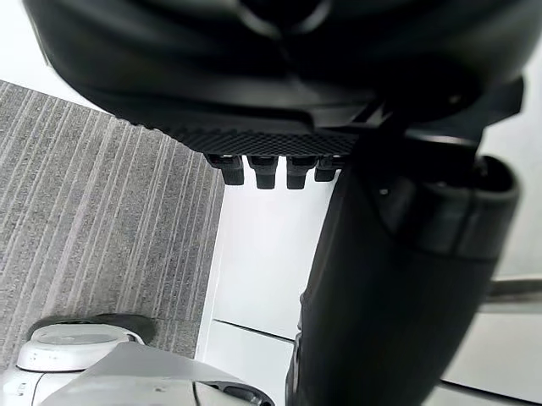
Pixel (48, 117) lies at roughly 536mm from the camera.
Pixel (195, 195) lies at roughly 633mm from the camera.
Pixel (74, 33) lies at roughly 38mm from the camera.
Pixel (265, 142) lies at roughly 70mm from the camera.
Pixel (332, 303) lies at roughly 58mm from the camera.
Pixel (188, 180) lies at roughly 634mm from the camera.
